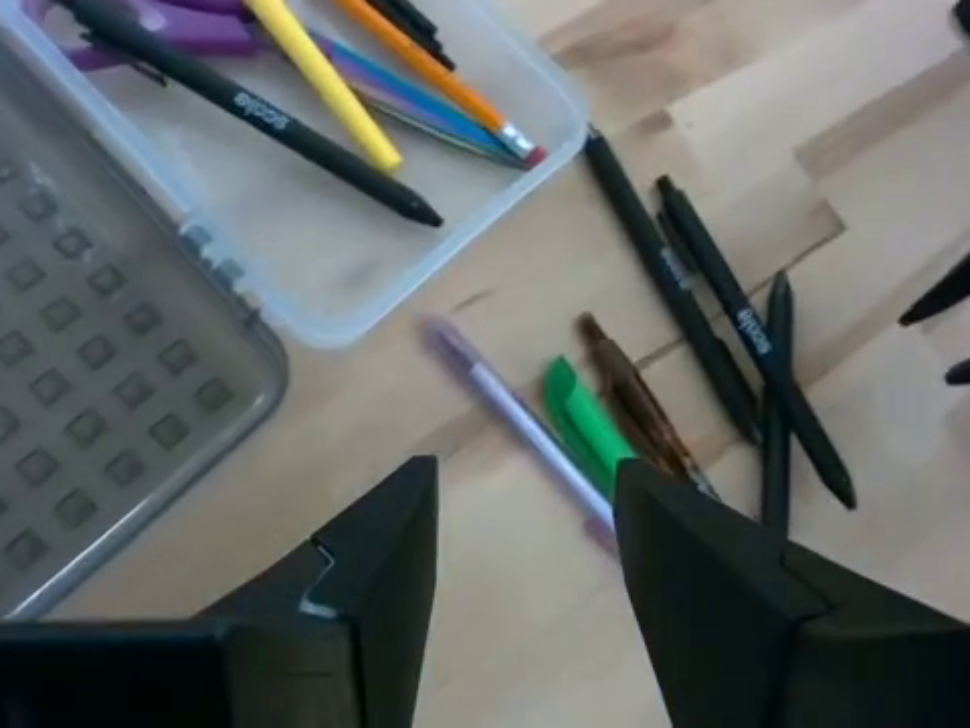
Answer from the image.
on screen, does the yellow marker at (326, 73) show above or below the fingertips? Above.
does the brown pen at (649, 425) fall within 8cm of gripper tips Nope.
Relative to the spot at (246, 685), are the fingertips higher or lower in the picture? Higher.
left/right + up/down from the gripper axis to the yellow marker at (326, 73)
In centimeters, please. Left: 6.1cm, up: 7.5cm.
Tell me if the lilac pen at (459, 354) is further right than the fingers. Nope.
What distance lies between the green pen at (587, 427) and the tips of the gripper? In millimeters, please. Approx. 123mm.
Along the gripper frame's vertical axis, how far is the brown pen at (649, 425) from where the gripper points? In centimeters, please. Down: 4.4cm.
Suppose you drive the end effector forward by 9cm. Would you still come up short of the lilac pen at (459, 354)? Yep.
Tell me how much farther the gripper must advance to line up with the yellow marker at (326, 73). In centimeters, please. Approx. 15.4cm.
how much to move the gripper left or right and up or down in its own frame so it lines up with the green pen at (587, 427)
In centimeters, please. Right: 3.1cm, down: 4.1cm.
